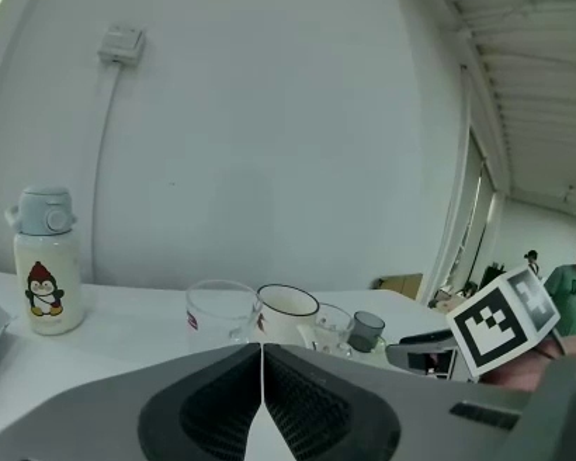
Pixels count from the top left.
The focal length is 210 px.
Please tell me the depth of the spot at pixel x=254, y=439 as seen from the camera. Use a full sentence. The spot at pixel x=254, y=439 has a depth from the camera of 0.142 m.
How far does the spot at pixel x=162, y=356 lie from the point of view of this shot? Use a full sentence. In camera coordinates, the spot at pixel x=162, y=356 has a depth of 0.202 m.
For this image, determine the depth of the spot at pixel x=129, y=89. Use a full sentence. The depth of the spot at pixel x=129, y=89 is 0.328 m.
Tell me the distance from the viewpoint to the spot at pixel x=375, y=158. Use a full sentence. Measured from the camera, the spot at pixel x=375, y=158 is 0.768 m away.
